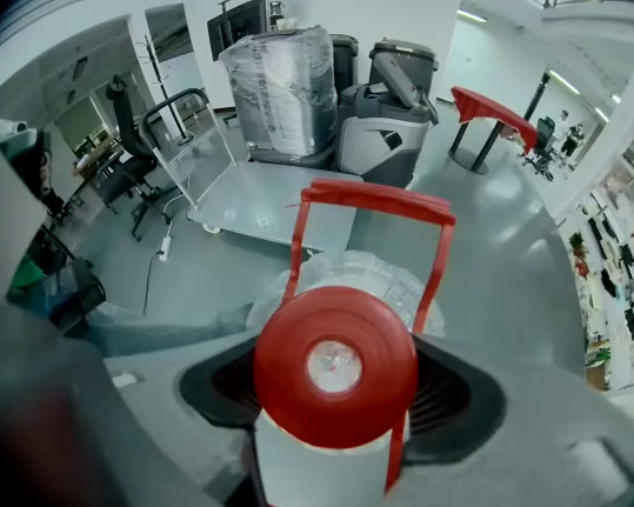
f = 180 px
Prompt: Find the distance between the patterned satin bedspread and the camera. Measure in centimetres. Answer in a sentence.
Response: The camera can't see the patterned satin bedspread from here.

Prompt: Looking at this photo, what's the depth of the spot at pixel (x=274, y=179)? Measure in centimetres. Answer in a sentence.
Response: The camera is 118.1 cm from the spot at pixel (x=274, y=179).

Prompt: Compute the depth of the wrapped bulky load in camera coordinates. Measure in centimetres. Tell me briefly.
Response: 84.2 cm.

